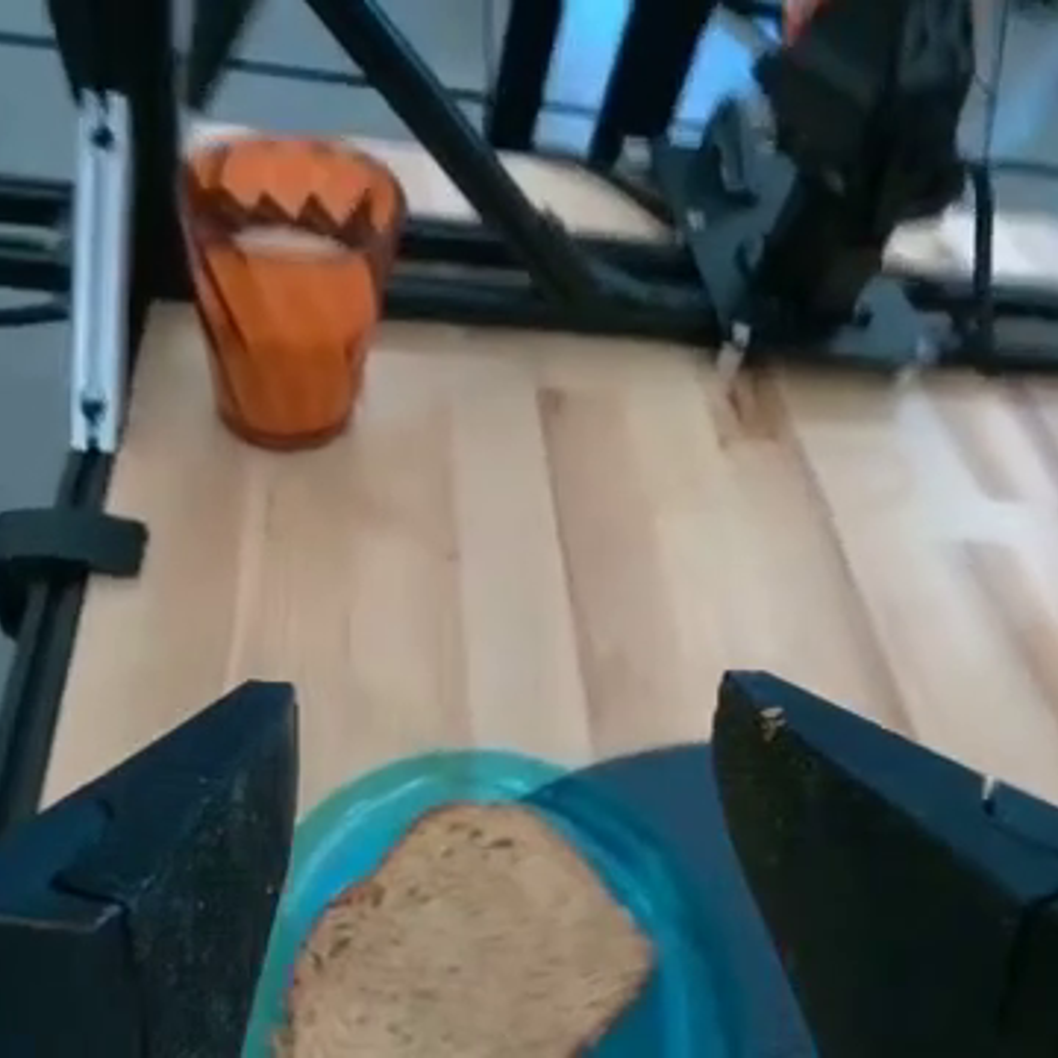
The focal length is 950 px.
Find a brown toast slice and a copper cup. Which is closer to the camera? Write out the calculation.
Brown toast slice: at (477, 953), depth ≈ 29.6 cm
Copper cup: at (295, 207), depth ≈ 40.7 cm
Compare the depths: 29.6 < 40.7
Closer to the camera: brown toast slice
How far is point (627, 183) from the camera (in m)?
0.621
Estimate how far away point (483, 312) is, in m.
0.513
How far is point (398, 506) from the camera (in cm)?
42.7
